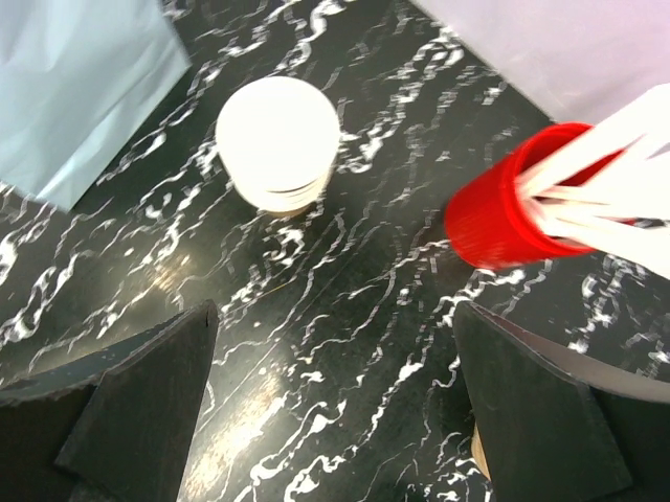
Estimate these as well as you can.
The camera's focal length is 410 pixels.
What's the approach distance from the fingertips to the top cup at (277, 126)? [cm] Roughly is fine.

Approx. 19cm

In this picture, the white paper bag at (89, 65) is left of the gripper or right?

Left

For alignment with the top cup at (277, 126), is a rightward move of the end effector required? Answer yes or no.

No

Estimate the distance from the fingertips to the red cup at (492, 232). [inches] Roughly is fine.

Approx. 10in

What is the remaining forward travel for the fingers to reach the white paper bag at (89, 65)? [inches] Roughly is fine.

Approx. 10in

